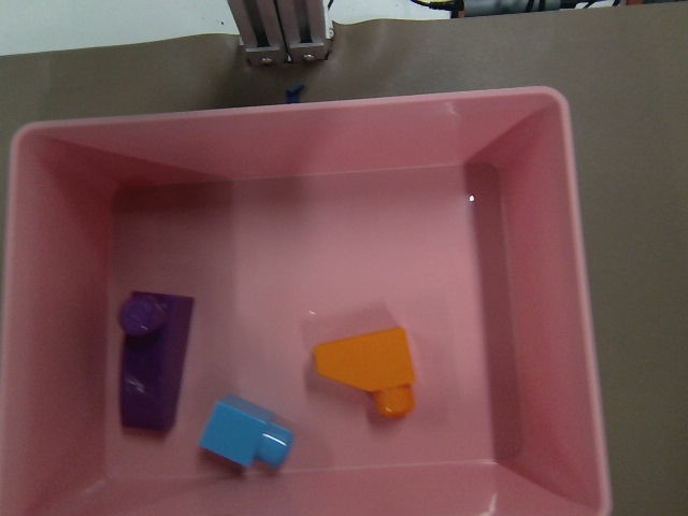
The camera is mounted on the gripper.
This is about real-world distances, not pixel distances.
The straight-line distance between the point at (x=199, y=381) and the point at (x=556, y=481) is 24.7 centimetres.
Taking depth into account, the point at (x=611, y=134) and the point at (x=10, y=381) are 43.8 centimetres apart.
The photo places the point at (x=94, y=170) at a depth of 35.3 centimetres.
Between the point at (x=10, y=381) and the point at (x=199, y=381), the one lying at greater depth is the point at (x=199, y=381).
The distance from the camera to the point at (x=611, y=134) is 38.5 centimetres.
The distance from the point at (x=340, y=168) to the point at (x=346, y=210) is 3.2 centimetres.
